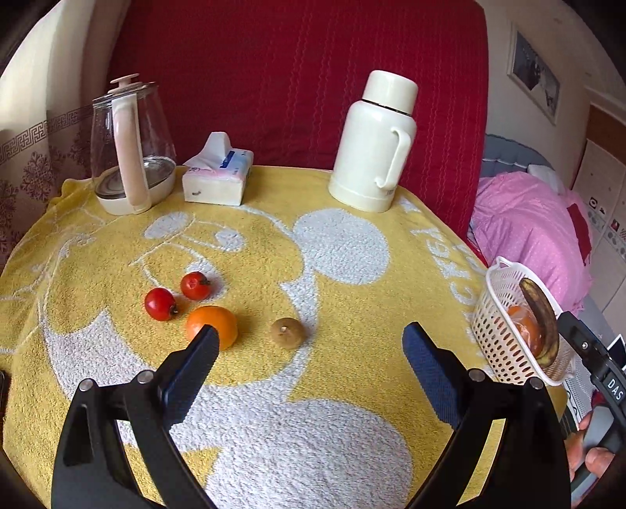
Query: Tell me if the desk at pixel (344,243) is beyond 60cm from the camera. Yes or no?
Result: No
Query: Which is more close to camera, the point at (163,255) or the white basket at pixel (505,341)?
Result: The white basket at pixel (505,341)
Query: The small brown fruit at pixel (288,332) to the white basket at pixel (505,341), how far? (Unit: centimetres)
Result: 20.9cm
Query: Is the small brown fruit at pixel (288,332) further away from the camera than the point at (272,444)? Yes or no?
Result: Yes
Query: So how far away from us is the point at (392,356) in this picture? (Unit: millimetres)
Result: 202mm
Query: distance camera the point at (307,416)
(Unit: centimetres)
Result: 15.1cm
